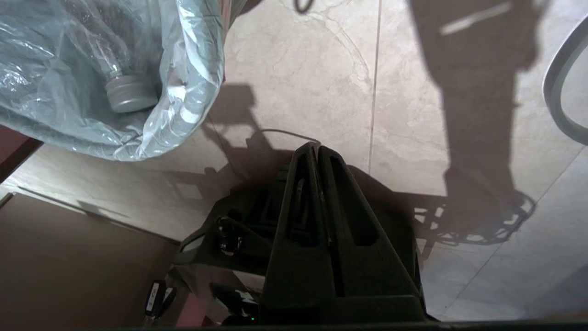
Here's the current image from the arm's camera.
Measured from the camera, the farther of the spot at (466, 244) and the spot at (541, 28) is the spot at (466, 244).
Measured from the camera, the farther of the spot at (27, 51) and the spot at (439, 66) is the spot at (439, 66).
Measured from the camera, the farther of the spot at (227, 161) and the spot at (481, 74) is the spot at (227, 161).
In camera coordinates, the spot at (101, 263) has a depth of 109.1 cm.
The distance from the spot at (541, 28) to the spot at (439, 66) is 10.9 cm.
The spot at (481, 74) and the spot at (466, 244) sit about 47.6 cm from each other.
